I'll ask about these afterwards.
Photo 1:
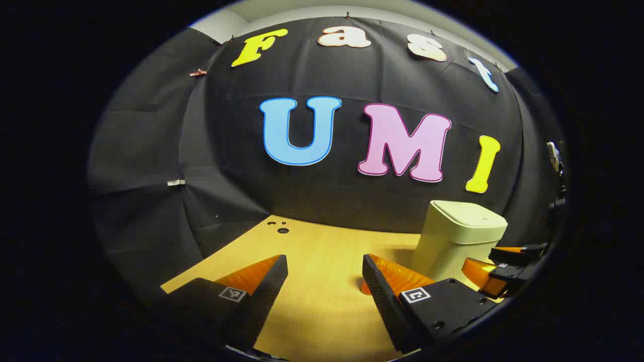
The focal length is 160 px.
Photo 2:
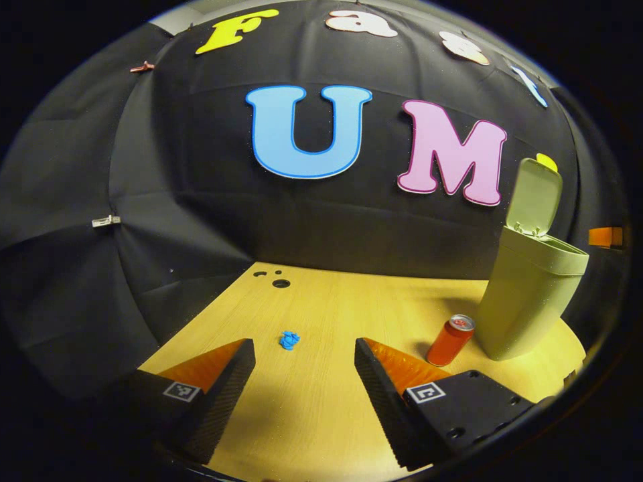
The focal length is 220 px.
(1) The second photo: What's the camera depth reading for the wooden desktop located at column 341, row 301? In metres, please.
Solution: 0.566
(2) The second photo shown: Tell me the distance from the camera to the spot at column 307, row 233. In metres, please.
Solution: 0.660
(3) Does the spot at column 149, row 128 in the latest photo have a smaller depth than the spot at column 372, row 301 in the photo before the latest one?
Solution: No
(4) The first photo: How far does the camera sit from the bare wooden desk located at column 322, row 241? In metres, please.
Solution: 0.659
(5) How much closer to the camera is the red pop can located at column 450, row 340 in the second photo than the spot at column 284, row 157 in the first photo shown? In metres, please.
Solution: 0.372
